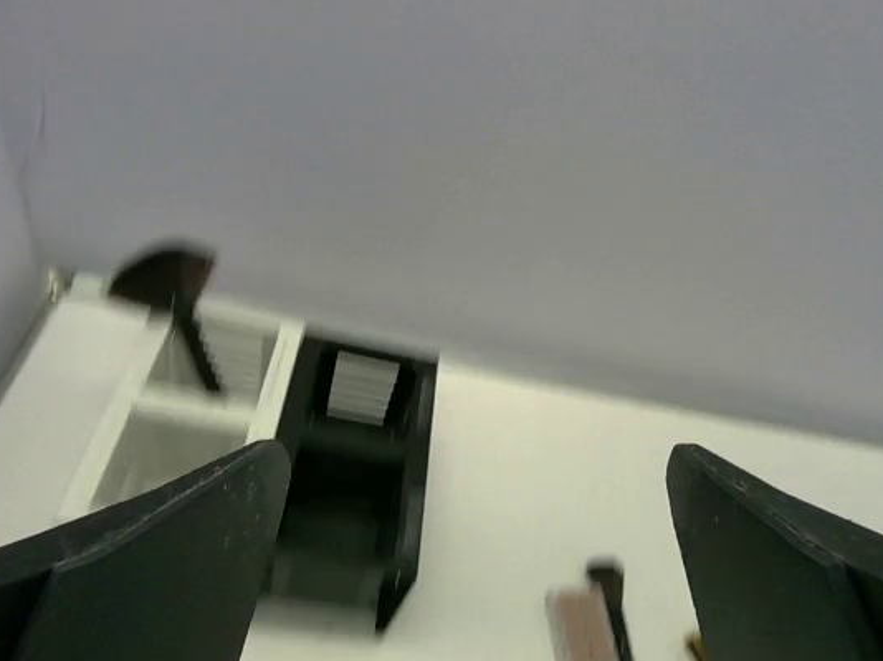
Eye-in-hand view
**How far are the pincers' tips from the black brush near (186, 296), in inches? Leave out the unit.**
15.2

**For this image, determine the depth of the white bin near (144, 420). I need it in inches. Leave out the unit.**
16.9

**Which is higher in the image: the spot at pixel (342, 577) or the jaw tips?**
the jaw tips

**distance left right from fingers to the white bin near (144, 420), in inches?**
9.2 to the left

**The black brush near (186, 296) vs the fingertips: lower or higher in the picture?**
higher

